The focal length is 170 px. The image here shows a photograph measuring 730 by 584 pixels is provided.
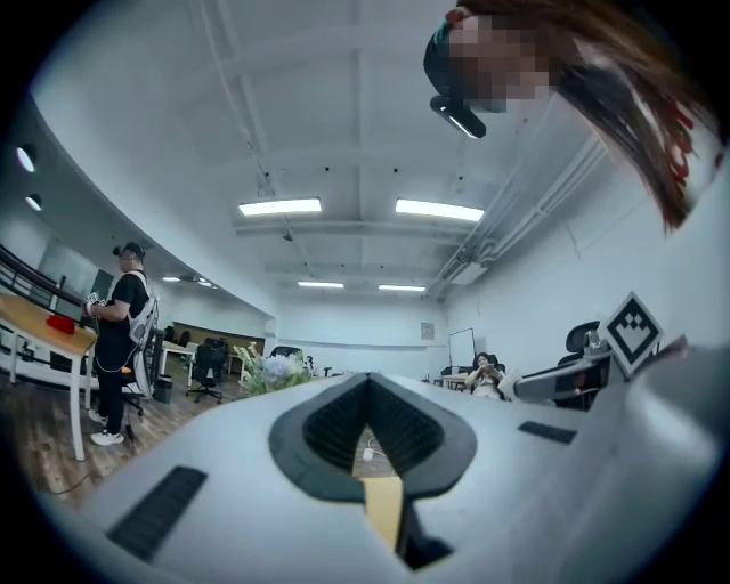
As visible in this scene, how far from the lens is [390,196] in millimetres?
2630

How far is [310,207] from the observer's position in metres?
1.921

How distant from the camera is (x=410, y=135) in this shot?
170.9 cm

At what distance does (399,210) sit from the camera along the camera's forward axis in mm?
1936

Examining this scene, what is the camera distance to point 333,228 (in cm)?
308.8

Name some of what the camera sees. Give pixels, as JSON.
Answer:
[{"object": "standing person", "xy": [120, 343]}]

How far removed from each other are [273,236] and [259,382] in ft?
12.456

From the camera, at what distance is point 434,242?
3.161m

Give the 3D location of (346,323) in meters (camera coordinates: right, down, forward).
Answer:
(-0.527, 0.953, 4.932)

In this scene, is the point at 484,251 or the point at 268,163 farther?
the point at 484,251

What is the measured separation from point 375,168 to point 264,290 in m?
4.033

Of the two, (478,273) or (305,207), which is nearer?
(305,207)

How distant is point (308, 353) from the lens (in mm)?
4686

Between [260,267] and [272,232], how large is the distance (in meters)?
1.467

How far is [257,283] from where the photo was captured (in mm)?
4016

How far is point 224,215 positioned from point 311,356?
4137mm

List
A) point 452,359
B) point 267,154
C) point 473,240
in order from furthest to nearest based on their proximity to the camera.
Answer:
point 452,359
point 473,240
point 267,154

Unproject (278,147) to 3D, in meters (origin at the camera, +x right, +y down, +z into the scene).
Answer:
(-1.178, -1.979, 1.824)
